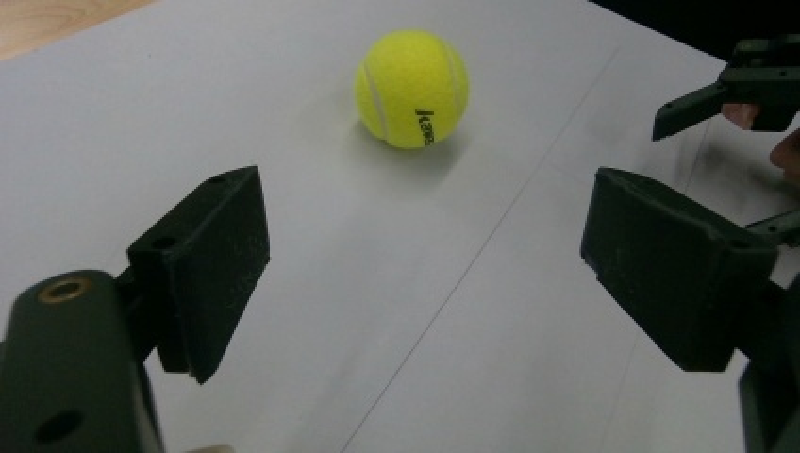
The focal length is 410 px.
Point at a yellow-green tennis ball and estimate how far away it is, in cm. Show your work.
Pixel: (412, 82)
Edge pixels: (386, 140), (436, 39)
Apparent span = sqrt((436 - 386)**2 + (140 - 39)**2) = 113 px
True span ~ 6.1 cm
Depth = focal length * true span / apparent span = 410 * 6.1 / 113 = 22.1 cm
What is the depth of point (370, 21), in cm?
33.7
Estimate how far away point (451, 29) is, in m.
0.348
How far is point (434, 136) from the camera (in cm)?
23.5
